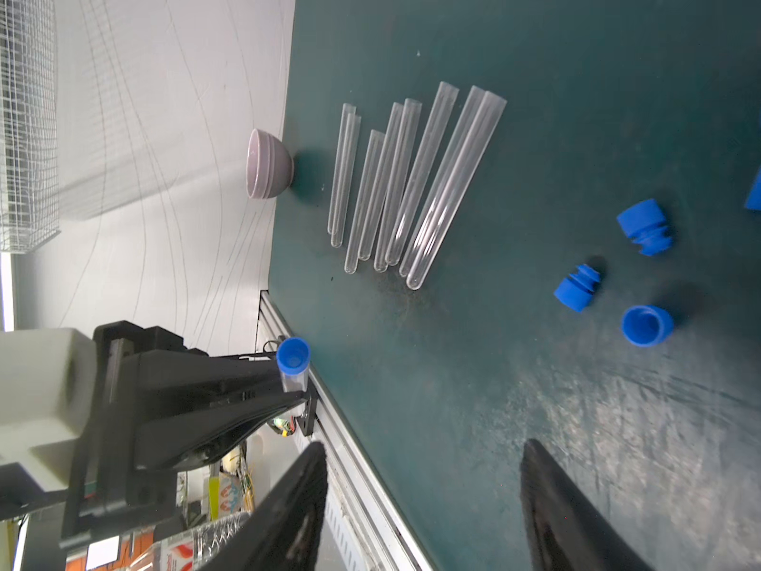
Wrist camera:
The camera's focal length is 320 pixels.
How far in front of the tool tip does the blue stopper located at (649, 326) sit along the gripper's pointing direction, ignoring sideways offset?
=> 5.6 cm
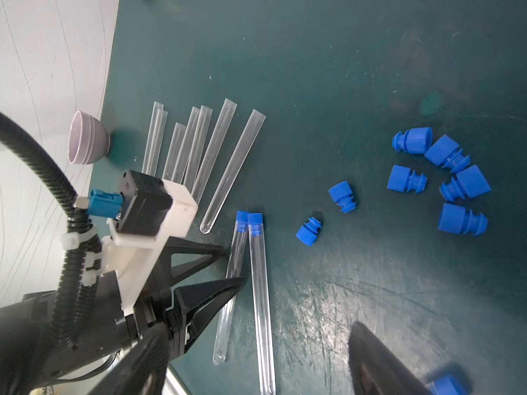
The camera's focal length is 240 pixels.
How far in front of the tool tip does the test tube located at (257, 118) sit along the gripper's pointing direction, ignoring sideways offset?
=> 21.5 cm
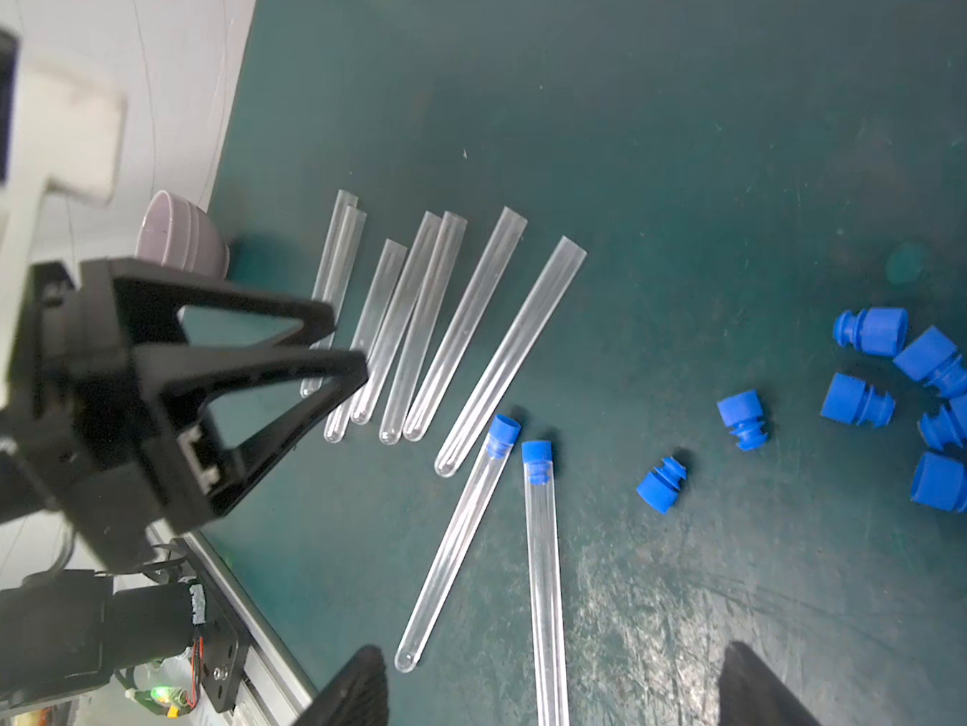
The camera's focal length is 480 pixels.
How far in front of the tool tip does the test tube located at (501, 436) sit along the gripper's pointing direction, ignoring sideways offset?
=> 17.0 cm
